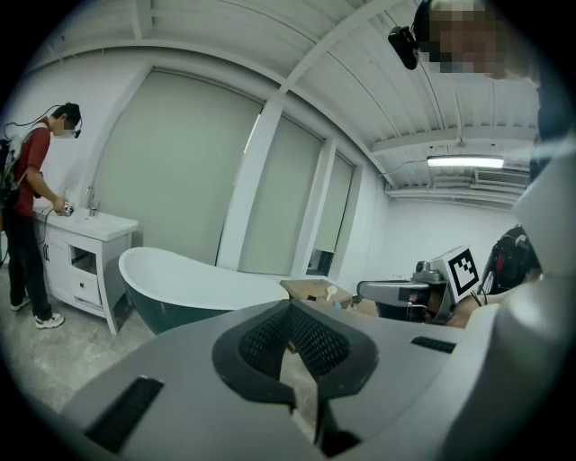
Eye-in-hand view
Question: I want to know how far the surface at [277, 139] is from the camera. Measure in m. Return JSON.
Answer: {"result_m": 1.547}

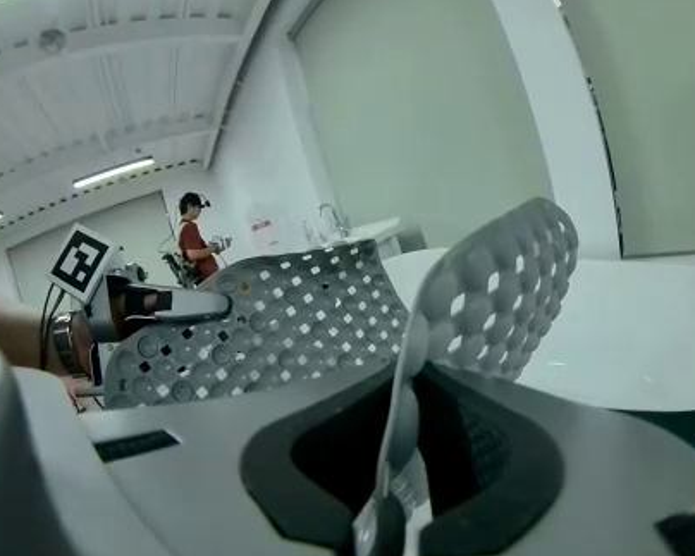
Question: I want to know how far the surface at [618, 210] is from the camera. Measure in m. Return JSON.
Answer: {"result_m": 0.587}

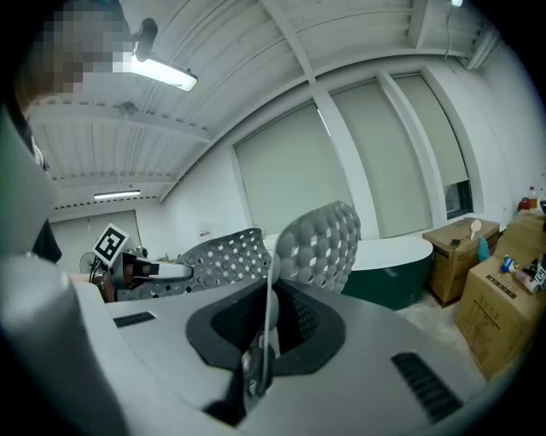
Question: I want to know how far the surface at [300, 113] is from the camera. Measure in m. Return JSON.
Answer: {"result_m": 1.602}

